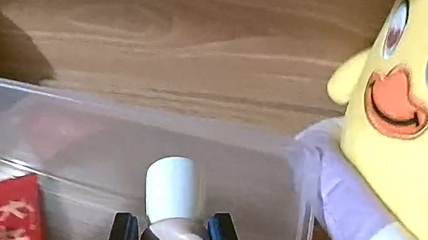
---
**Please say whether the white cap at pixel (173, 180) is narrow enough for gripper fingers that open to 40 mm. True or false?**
true

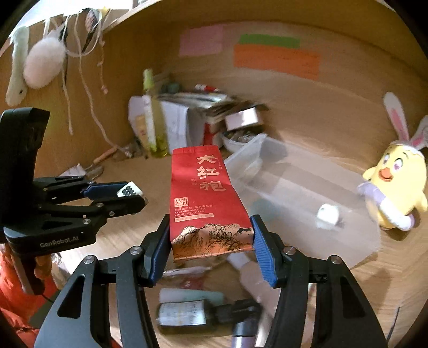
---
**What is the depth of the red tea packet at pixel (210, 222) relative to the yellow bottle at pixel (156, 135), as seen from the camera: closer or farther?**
closer

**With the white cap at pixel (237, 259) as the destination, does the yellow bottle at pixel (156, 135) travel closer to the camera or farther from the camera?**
closer

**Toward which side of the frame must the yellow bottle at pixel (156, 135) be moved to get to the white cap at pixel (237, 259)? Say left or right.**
right

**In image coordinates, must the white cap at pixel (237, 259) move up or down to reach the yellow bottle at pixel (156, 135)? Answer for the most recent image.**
up

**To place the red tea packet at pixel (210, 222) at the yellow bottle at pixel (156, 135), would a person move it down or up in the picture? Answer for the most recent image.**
up

